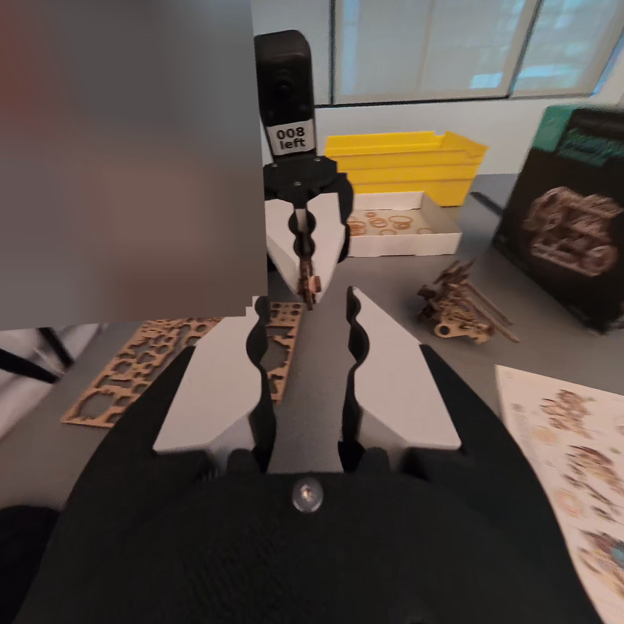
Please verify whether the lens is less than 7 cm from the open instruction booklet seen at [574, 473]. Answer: no
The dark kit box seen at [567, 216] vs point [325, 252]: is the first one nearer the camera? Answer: no
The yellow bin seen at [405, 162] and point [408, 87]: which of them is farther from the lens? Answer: It would be point [408, 87].
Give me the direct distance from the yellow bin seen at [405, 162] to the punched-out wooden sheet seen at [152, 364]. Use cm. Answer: roughly 50.4 cm
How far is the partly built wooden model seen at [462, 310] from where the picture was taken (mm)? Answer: About 252 mm.
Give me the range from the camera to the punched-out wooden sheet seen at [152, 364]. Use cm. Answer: Estimated at 25.9 cm.
